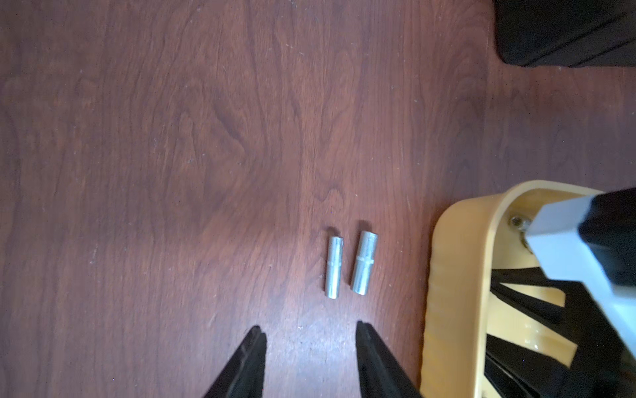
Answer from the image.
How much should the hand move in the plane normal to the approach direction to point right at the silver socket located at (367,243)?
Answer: right by 4.4cm / down by 2.4cm
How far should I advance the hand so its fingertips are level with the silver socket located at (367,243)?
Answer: 8.7cm
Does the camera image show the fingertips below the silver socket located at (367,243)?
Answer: yes
